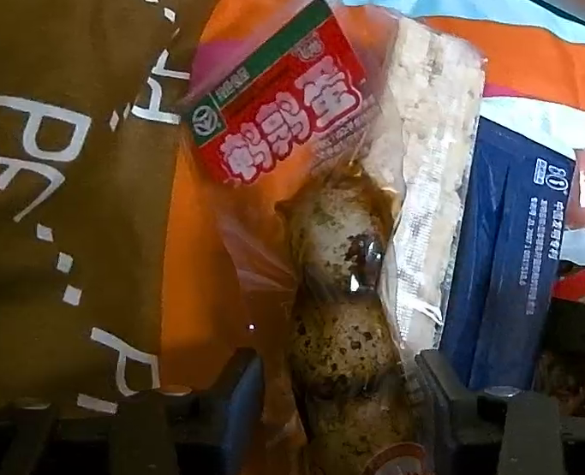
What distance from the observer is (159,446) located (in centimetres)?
8.3

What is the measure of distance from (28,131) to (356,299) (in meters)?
0.085

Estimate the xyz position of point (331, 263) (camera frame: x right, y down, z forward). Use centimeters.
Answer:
(0.9, 0.6, 14.6)

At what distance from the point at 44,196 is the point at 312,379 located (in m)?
0.072

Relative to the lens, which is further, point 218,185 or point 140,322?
point 218,185

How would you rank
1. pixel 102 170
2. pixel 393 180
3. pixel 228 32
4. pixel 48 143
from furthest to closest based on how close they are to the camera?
pixel 228 32
pixel 393 180
pixel 102 170
pixel 48 143

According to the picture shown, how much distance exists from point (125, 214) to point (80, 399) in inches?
2.11

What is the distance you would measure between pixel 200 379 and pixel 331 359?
0.158 feet

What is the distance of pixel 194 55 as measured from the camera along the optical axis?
20.8cm

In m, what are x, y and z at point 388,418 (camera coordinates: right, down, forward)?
(0.020, 0.039, 0.134)

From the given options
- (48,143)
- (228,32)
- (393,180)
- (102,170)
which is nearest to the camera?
(48,143)

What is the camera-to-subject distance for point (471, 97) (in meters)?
0.197

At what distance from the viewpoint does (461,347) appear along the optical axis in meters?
0.185

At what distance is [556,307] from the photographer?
19.3 centimetres

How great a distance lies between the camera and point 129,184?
0.175 meters

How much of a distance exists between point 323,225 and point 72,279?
0.061m

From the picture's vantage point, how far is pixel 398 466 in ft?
0.427

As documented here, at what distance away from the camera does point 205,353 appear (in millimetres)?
175

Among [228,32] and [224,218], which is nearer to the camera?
[224,218]

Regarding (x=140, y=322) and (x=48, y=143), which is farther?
(x=140, y=322)

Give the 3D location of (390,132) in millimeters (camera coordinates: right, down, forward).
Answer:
(29, -31, 188)

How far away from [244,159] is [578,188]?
0.433 ft

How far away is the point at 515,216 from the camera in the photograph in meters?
0.205
